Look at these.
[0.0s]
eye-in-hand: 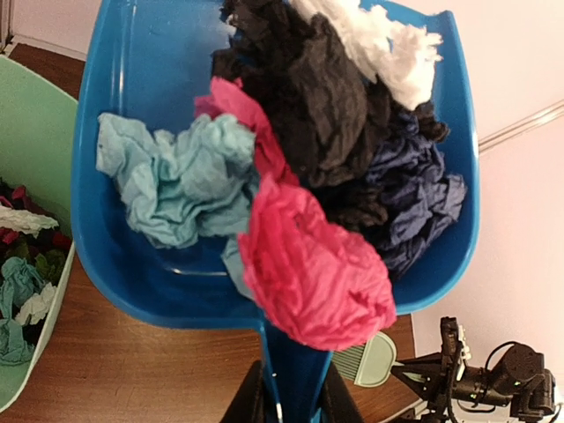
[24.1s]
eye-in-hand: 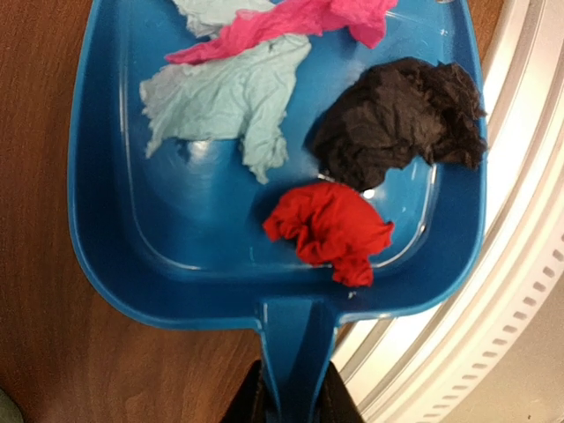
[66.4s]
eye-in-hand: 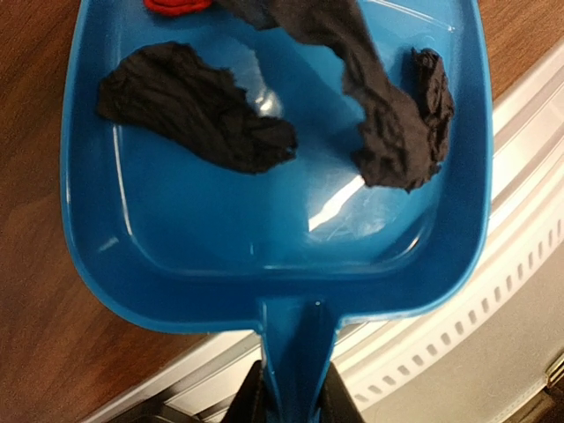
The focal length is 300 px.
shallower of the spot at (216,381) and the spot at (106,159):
the spot at (106,159)
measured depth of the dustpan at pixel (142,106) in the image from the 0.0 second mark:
8.2 centimeters
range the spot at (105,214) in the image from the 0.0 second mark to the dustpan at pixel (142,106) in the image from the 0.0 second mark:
3.6 centimeters
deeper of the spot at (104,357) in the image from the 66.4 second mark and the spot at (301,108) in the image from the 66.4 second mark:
the spot at (104,357) in the image from the 66.4 second mark
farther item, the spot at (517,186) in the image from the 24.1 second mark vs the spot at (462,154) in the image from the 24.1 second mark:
the spot at (517,186) in the image from the 24.1 second mark
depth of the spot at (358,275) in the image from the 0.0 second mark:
6.0 centimeters
